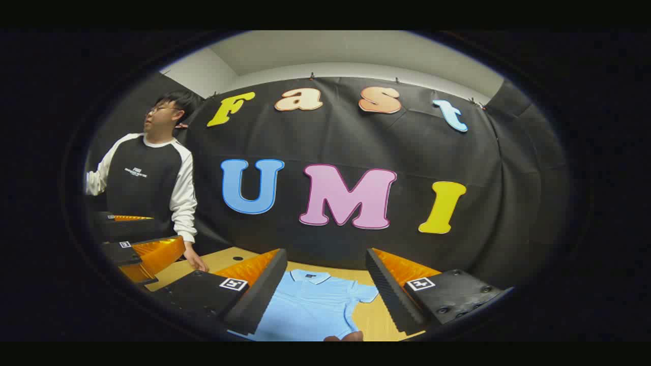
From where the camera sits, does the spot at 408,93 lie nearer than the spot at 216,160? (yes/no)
Yes.
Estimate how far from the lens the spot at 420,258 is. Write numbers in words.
Sixty-one centimetres.
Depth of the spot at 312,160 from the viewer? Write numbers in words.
Fifty-seven centimetres.
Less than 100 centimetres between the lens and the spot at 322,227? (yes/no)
Yes.
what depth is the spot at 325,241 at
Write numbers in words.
Sixty-five centimetres.
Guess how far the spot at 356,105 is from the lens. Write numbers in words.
Fifty-three centimetres.
